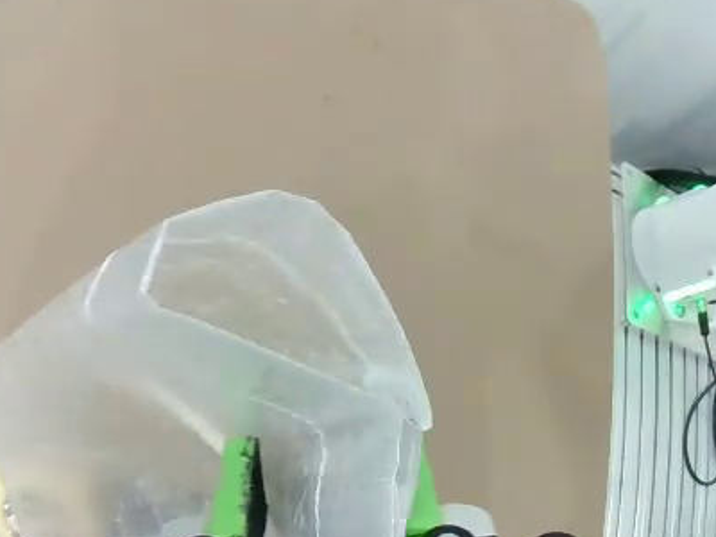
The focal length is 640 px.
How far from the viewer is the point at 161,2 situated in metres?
0.43

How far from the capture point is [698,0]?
46.13 inches

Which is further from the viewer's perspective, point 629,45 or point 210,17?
point 629,45

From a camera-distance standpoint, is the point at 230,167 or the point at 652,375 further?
the point at 652,375

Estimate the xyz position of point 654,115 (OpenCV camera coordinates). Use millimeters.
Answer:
(773, -413, 1549)

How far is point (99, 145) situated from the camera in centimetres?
37.7

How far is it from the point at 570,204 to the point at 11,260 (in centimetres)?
44.4

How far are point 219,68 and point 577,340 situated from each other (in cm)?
34.4

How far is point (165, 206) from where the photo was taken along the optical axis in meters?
0.38

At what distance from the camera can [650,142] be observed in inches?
65.16

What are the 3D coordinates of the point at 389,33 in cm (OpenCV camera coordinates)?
(2.6, -20.0, 52.4)

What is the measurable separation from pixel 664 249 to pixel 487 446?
454 mm

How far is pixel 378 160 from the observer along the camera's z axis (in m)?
0.47

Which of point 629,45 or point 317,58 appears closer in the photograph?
point 317,58

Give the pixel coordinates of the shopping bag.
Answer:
[197,380]

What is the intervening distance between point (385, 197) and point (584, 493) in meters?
0.27

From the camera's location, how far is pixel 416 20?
1.789ft

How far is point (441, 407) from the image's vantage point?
1.379 feet
